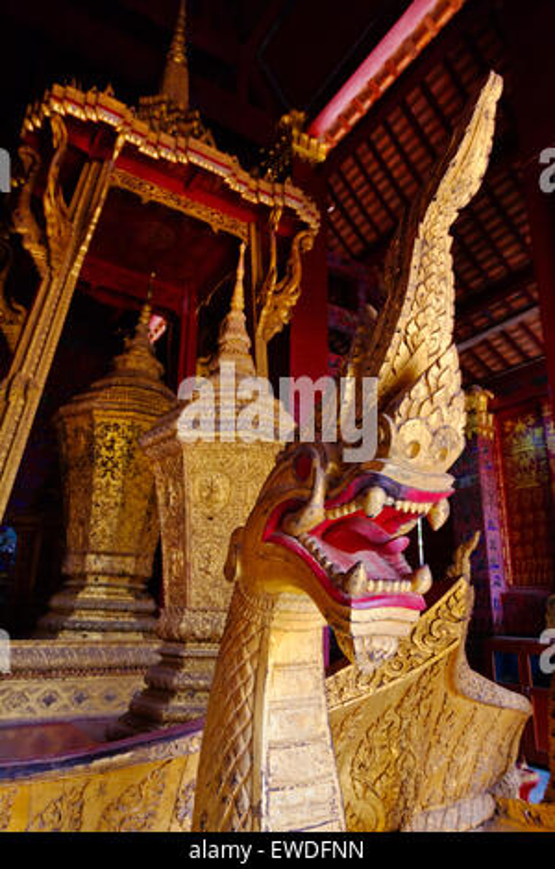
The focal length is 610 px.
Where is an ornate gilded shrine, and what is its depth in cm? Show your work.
Position in the image: (202, 522)
Edge pixels: (165, 725), (243, 244)
Size in pixels = √((243 − 165)² + (725 − 244)²) = 487 px
Real size ≈ 215.0 cm
Depth = focal length × real size ÷ size in pixels = 610 × 215.0 ÷ 487 = 269.3 cm
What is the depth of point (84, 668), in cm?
328.1
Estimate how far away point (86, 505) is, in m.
3.800
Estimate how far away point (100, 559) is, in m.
3.707
